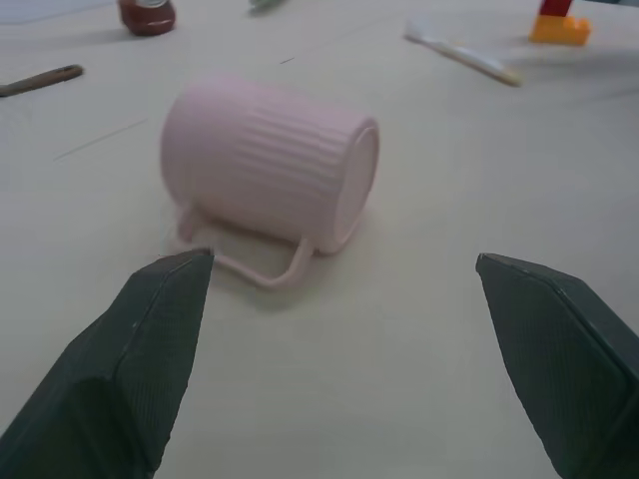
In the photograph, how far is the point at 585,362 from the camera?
63 mm

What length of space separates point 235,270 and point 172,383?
0.136 meters

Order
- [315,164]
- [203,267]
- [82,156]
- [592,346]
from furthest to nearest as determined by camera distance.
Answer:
1. [82,156]
2. [315,164]
3. [203,267]
4. [592,346]

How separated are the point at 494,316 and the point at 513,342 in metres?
0.011

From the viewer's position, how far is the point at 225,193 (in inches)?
7.71

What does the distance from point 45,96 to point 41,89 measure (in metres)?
0.021

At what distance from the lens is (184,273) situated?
8.2 centimetres

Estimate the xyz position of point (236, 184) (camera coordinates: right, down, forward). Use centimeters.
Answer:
(-4.0, -2.8, 19.0)

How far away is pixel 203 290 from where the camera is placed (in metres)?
0.096

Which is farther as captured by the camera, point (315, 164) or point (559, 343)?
point (315, 164)

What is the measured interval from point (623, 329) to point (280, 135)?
6.00 inches

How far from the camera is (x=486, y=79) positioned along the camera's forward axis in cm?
40.6

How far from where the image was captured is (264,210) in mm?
193

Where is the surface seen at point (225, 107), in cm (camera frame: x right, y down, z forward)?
(-4.6, -6.6, 19.2)

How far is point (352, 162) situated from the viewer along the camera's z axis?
0.188 meters

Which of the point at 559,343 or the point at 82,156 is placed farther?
the point at 82,156

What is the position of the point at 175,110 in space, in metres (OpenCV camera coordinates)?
(-0.072, -0.066, 0.196)

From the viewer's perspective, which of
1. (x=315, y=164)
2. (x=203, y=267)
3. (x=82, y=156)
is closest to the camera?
(x=203, y=267)

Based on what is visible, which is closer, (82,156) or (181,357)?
(181,357)

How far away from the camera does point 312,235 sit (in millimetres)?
195

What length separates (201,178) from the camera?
7.75 inches

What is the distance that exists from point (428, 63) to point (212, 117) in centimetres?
34.0

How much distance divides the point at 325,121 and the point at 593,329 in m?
0.148
